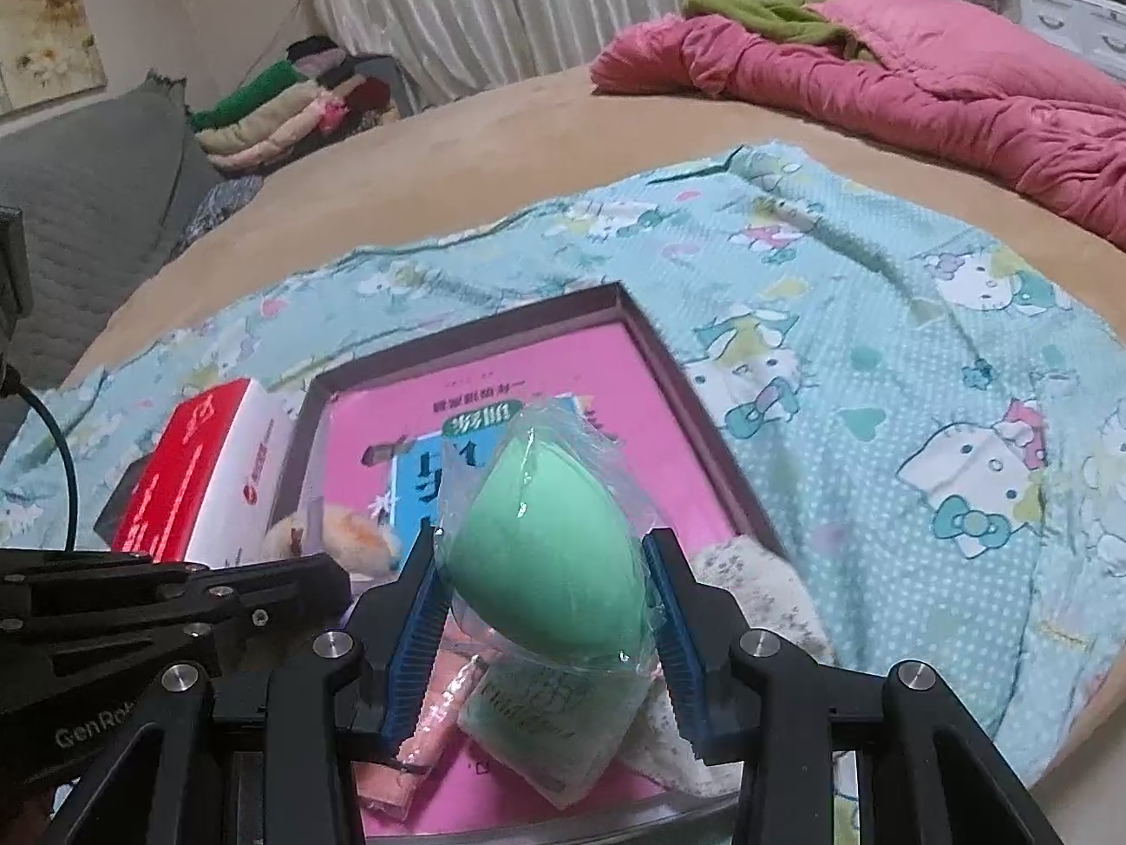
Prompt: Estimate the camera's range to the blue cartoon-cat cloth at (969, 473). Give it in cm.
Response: 20.2 centimetres

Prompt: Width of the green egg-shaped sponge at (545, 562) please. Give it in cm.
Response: 4.1 centimetres

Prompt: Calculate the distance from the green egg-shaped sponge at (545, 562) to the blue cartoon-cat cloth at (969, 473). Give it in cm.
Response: 23.0 centimetres

